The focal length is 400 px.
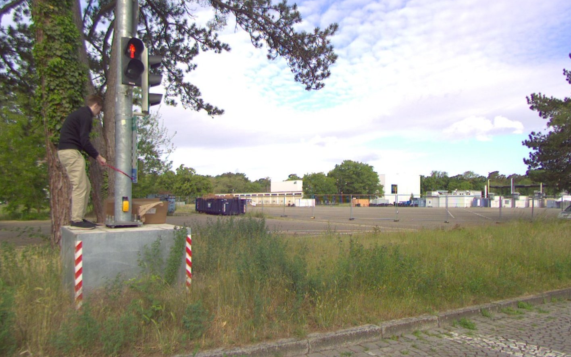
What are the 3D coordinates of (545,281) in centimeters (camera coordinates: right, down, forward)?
(475, 183, 755)

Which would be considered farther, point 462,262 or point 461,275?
point 462,262

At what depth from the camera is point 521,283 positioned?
7.17 meters

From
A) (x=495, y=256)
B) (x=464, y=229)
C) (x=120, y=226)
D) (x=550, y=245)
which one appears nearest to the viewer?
(x=120, y=226)

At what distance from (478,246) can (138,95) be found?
9.15m

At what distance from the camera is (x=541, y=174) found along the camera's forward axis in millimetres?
33105

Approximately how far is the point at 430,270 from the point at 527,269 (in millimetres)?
2352

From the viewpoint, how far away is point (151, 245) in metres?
4.69

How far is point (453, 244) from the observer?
10.8 m

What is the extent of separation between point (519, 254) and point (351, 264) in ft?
15.0

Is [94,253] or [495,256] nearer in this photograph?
[94,253]

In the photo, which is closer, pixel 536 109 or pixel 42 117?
pixel 42 117

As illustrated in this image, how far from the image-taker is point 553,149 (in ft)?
106

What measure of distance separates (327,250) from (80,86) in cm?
609

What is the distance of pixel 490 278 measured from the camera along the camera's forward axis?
7182 mm

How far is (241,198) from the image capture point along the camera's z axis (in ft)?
124

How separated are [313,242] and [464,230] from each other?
5648 millimetres

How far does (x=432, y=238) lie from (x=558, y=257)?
3.11m

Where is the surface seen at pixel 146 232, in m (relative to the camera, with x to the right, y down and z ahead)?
(-1.72, 0.65, 4.78)

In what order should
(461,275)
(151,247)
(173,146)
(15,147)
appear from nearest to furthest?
1. (151,247)
2. (461,275)
3. (15,147)
4. (173,146)

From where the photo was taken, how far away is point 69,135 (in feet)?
15.8

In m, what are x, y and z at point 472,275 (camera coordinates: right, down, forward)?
(3.21, 1.62, 7.02)

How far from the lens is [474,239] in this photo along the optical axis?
472 inches
